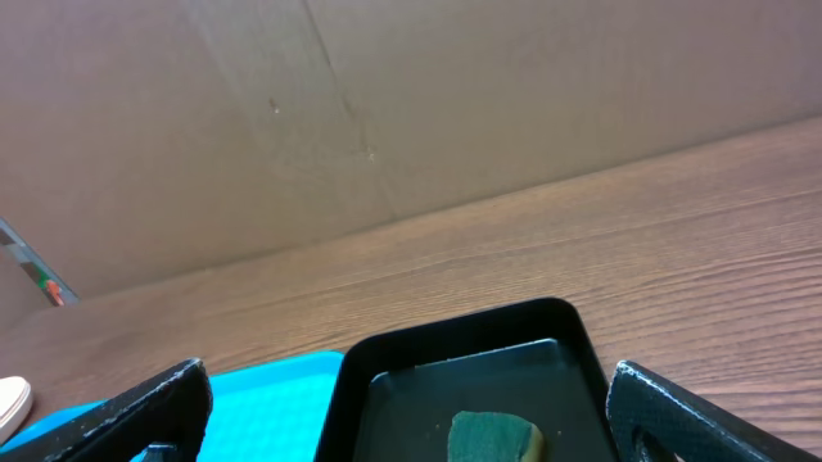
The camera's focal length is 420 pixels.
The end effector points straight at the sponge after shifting 5.1 cm to the right and 14.1 cm down.
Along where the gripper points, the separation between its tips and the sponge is 10.0 cm.
